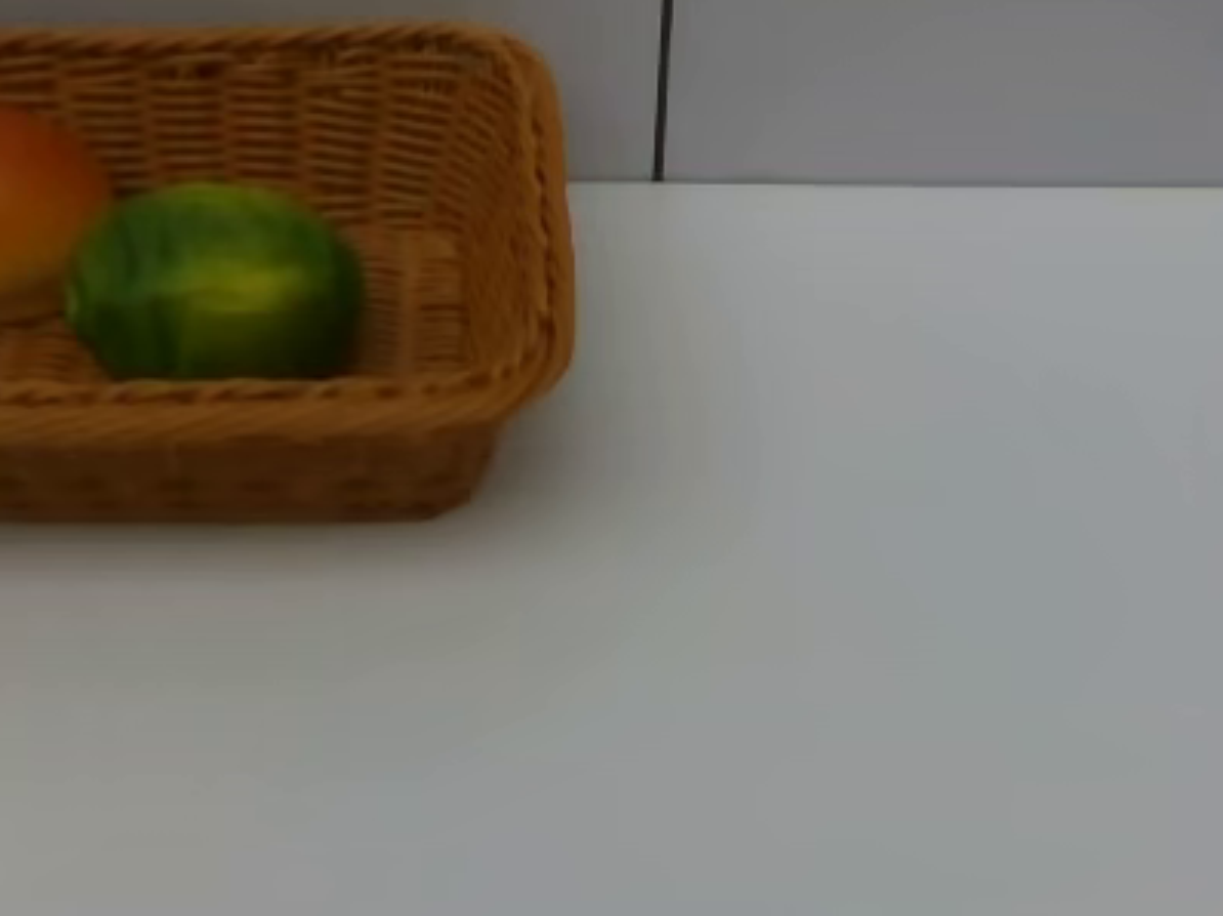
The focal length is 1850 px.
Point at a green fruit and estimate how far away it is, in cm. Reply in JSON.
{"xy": [204, 278], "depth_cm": 52.0}
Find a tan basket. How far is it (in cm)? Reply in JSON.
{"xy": [416, 133], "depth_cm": 63.0}
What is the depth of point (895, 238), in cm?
65.8
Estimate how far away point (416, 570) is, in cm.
53.4
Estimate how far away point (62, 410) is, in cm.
47.8
